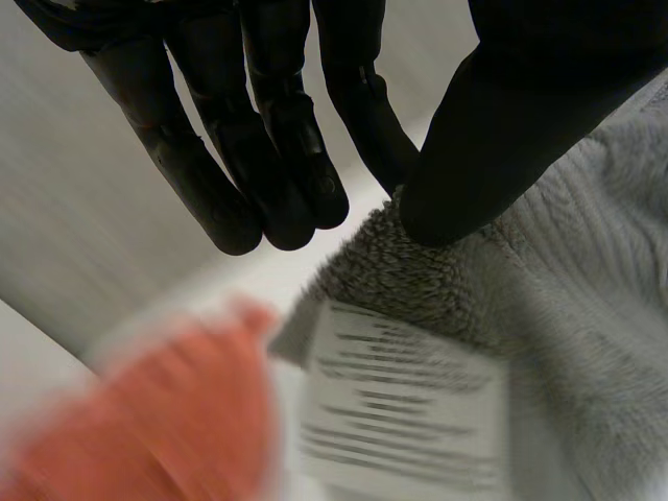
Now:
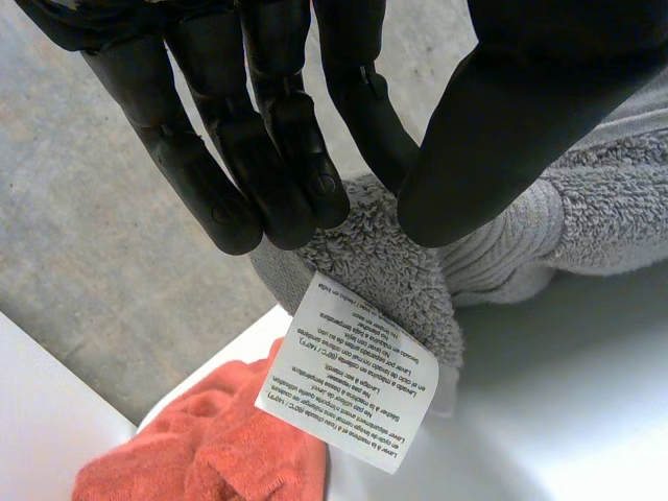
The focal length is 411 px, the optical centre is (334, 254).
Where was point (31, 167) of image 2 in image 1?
out of view
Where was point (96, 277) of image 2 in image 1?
[14, 190]
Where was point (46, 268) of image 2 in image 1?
out of view
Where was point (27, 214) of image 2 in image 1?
out of view
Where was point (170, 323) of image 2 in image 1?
[105, 247]
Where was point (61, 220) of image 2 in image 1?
out of view
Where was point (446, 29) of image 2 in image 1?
out of view
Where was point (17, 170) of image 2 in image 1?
out of view
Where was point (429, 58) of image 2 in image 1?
out of view
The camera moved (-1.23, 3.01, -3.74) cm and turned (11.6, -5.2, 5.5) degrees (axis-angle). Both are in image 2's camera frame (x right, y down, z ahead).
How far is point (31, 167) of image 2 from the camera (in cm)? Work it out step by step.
In image 1: out of view, so can't triangulate
Estimated depth ≈ 51.5 cm
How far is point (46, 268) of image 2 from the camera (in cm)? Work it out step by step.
In image 1: out of view, so can't triangulate
Estimated depth ≈ 54.5 cm
